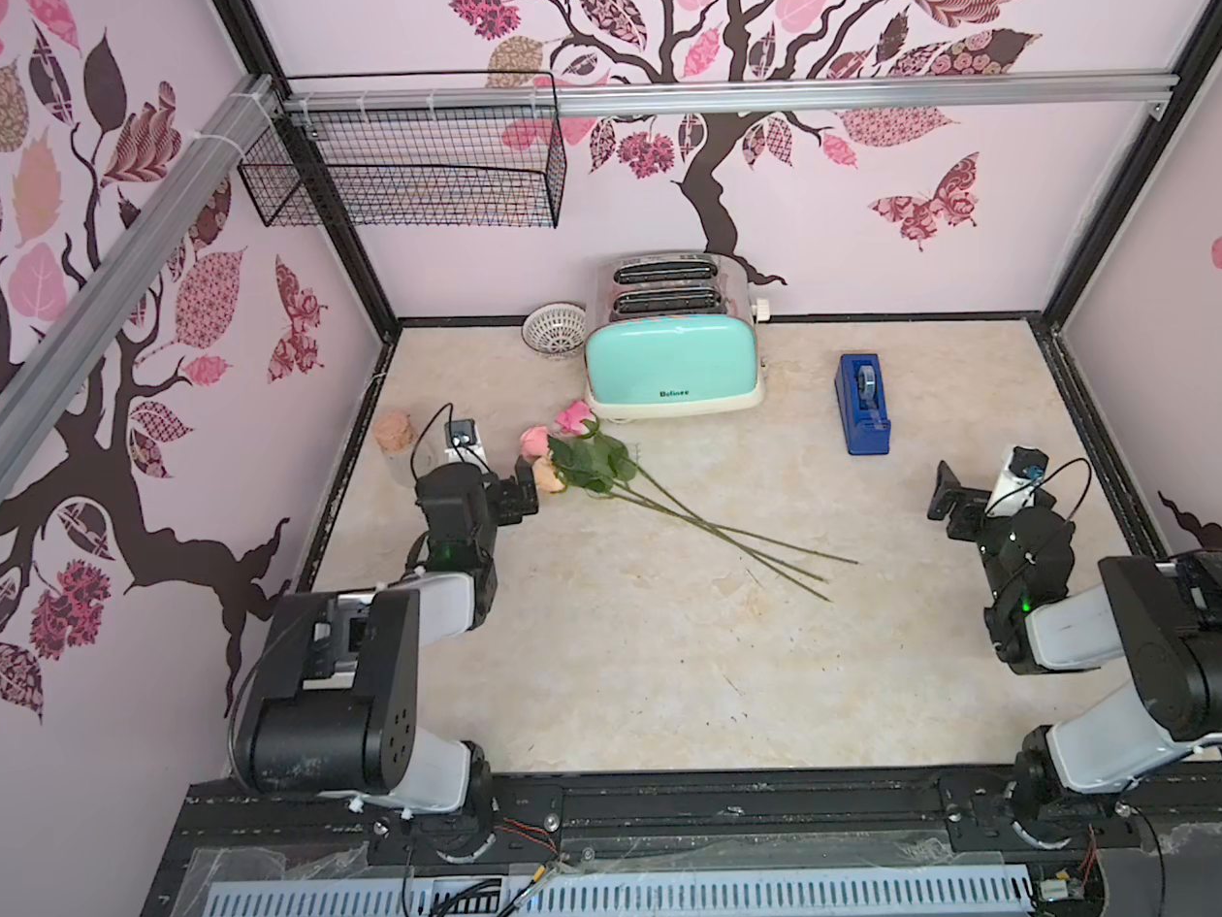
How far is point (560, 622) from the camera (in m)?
0.90
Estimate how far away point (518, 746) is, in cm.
80.7
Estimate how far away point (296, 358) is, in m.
1.00
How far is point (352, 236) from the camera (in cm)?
109.8
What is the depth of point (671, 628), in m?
0.90
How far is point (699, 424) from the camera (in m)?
1.09
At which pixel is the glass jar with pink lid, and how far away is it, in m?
(393, 426), 0.952 m
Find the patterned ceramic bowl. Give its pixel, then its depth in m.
(553, 328), 1.193 m
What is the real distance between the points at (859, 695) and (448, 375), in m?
0.79
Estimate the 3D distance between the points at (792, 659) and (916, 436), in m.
0.40
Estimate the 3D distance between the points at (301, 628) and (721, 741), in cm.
51.0
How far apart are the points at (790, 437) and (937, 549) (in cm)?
26.3
